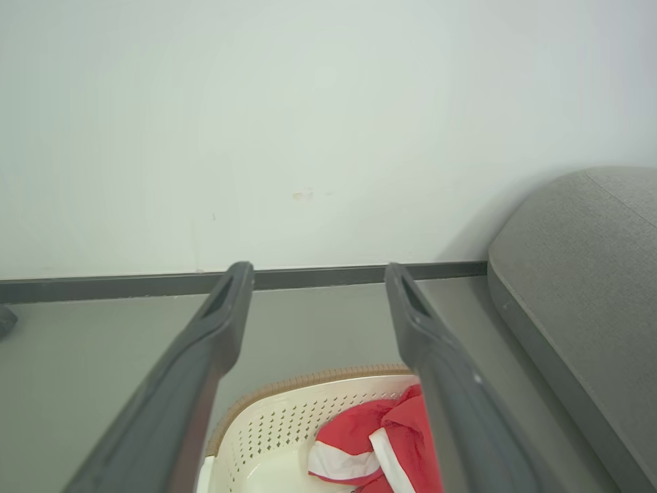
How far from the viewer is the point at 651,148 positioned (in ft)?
1.978

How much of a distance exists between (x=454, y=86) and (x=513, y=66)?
0.272 feet

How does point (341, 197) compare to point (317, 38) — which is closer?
point (317, 38)

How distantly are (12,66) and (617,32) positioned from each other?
2.340ft

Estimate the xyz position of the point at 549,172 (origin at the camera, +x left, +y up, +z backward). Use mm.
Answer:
(-389, 130, -589)

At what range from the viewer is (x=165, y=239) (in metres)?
0.486

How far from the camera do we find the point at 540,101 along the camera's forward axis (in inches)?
19.14

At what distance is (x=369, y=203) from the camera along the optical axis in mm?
539

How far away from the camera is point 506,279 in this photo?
59.2 centimetres

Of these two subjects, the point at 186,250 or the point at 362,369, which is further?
the point at 186,250

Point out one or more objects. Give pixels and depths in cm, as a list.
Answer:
- basket (267, 424): 37.4 cm

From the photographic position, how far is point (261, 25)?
341 millimetres

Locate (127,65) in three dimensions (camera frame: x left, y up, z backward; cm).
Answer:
(20.5, 18.6, -33.1)

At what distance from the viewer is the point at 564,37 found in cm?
42.8

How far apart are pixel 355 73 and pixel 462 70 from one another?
5.59 inches

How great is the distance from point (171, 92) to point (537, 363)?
678mm

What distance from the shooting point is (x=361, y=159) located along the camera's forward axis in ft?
1.575

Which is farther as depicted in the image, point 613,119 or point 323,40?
point 613,119
